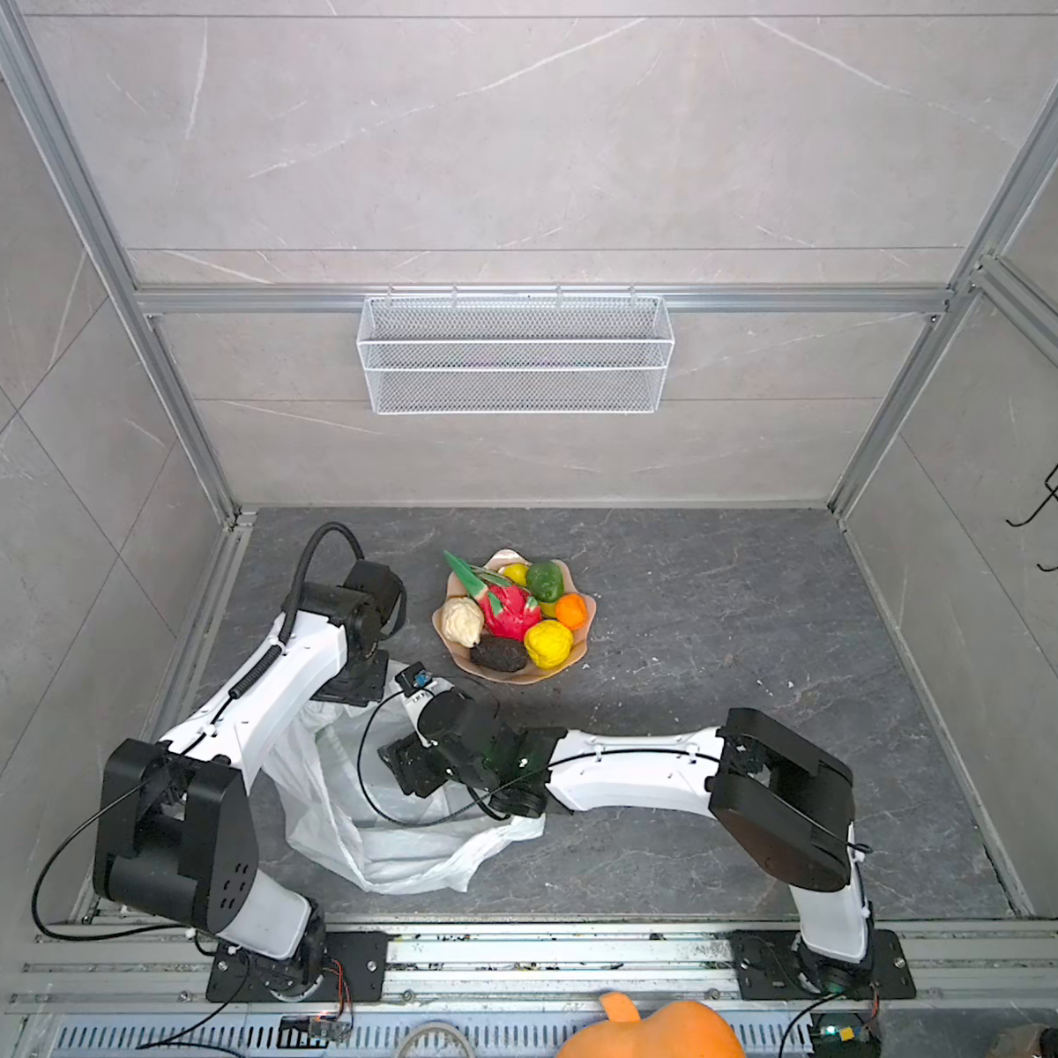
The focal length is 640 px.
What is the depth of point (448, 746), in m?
0.657
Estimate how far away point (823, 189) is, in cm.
83.9
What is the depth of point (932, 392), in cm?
102.8
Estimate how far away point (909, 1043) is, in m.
0.709
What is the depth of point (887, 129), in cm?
78.2
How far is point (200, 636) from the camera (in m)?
1.081
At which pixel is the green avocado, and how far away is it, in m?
(546, 576), 0.988 m
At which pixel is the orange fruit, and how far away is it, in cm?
(572, 608), 97.1 cm
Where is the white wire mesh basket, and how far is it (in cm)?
(413, 365), 95.2 cm
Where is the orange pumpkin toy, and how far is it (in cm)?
(674, 1029), 65.1 cm
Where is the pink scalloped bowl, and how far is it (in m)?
(510, 556), 1.067 m
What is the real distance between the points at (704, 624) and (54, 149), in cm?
109.8
